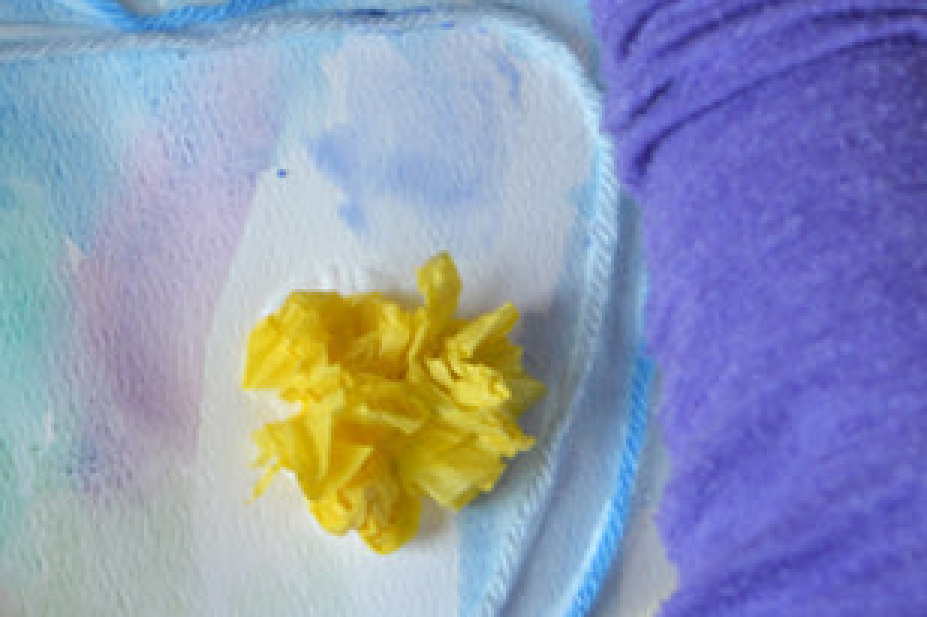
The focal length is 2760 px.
* **required jaw opening for the yellow tissue paper located at (389, 404):** 0.047m
* **viewer distance to the yellow tissue paper located at (389, 404):** 0.450m
